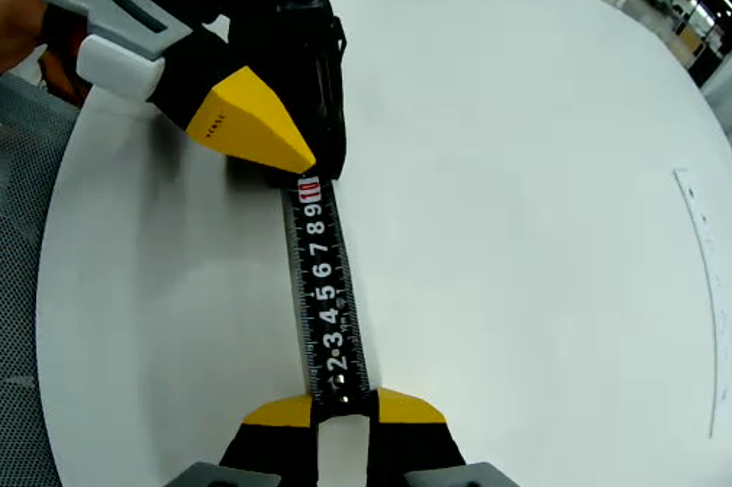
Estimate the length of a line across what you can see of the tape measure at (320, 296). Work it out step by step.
Real size ~ 2.2 cm
Endpoints: (296, 300), (352, 291)
Size in pixels = sqrt((352 - 296)**2 + (300 - 291)**2) = 57 px
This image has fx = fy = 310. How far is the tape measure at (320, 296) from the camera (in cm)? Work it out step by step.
Depth = focal length * real size / size in pixels = 310 * 2.2 / 57 = 12.0 cm
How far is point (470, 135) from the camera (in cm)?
16.5
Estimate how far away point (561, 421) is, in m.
0.114
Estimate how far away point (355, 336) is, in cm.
11.4
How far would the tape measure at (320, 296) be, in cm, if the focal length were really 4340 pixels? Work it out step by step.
Depth = focal length * real size / size in pixels = 4340 * 2.2 / 57 = 167.5 cm
